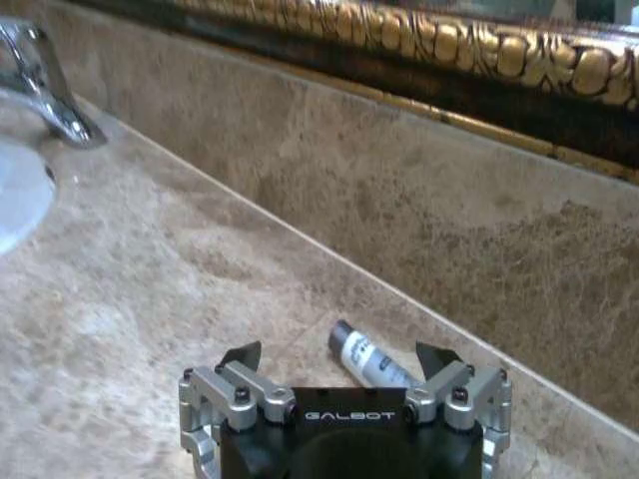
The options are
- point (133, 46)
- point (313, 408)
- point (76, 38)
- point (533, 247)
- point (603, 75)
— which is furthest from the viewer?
point (76, 38)

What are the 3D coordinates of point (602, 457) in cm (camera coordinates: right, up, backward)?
(18.5, -10.5, -21.4)

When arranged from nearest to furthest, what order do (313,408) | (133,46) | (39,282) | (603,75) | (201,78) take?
(313,408)
(603,75)
(39,282)
(201,78)
(133,46)

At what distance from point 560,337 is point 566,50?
0.15 m

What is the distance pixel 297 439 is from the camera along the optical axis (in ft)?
0.37

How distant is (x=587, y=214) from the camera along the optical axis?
0.660ft

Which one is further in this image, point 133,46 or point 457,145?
point 133,46

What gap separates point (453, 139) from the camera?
0.775ft

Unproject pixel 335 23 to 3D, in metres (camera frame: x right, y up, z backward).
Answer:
(0.011, 0.132, -0.257)

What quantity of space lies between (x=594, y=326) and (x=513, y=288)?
1.98 inches

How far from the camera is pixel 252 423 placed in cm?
11.8

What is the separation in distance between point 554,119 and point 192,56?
1.211ft

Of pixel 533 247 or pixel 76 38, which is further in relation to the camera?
pixel 76 38

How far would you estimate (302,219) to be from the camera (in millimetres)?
356

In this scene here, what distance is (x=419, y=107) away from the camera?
0.24 metres

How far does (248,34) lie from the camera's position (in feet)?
1.05

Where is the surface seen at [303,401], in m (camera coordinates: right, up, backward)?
(-0.008, -0.047, -0.130)

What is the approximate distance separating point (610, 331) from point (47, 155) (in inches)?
25.92

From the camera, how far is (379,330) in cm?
27.8

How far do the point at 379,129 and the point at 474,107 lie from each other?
7.4 centimetres

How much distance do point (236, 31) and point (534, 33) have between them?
0.26 m

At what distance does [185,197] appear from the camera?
405mm

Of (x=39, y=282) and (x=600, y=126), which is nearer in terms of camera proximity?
(x=600, y=126)
